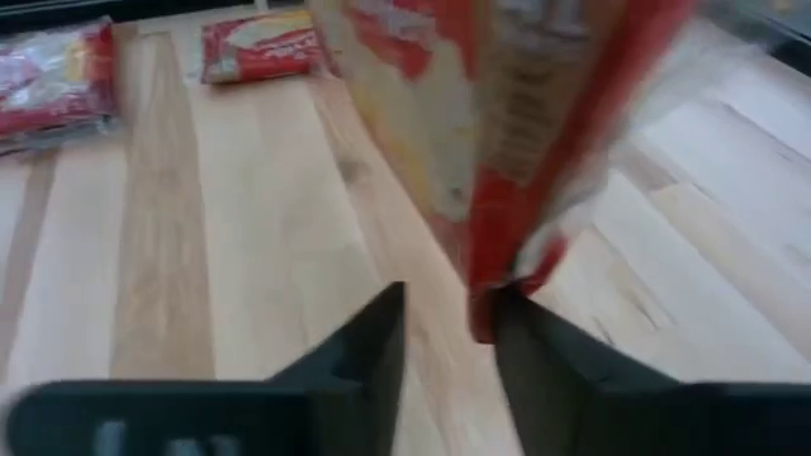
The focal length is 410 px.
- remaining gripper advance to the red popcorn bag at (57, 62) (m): 0.249
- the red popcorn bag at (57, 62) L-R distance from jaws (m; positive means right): -0.289
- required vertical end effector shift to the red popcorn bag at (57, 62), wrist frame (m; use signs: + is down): -0.066
